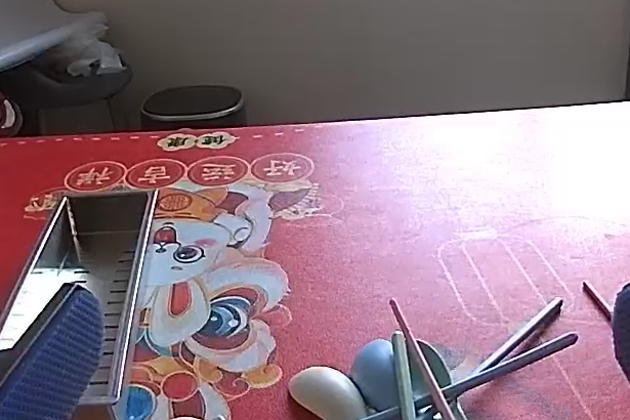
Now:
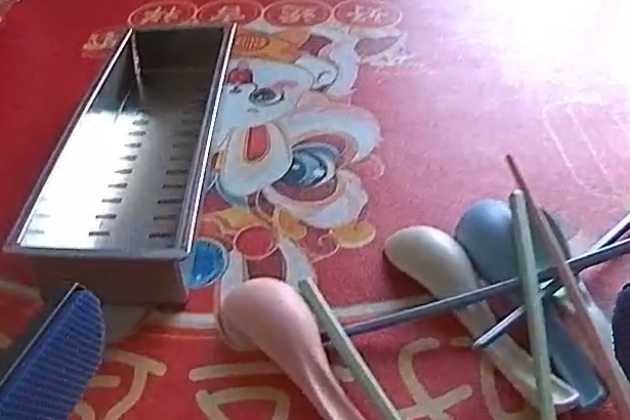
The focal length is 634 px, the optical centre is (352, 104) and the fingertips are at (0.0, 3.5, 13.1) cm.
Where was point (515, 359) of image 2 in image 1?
out of view
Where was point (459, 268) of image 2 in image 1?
[350, 401]
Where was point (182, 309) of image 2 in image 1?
out of view
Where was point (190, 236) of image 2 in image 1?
[121, 382]
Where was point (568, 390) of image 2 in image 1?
out of view
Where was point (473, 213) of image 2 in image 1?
[366, 353]
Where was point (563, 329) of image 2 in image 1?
out of view
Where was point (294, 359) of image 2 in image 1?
out of view
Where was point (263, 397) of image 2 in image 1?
out of view
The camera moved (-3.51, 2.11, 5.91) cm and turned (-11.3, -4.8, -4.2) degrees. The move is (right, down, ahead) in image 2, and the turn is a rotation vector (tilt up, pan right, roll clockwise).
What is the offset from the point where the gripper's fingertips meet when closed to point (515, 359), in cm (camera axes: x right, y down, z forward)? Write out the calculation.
Match in image 1: out of view, so can't triangulate
Depth by eye ≈ 26.3 cm
Right of the camera ≈ 7.4 cm
Down from the camera ≈ 11.5 cm
From the fingertips = (right, down, depth) - fingertips = (7.4, 11.5, 26.3) - (0.0, 3.5, 13.1) = (7.4, 8.0, 13.2) cm
If I closed now, would that point be between the fingertips? no
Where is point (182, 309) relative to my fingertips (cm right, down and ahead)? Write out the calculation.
Match in image 1: out of view, so can't triangulate
Depth by eye ≈ 29.6 cm
Right of the camera ≈ -8.4 cm
Down from the camera ≈ 10.2 cm
From the fingertips = (right, down, depth) - fingertips = (-8.4, 10.2, 29.6) - (0.0, 3.5, 13.1) = (-8.4, 6.7, 16.5) cm
If I closed now, would that point be between the fingertips? no
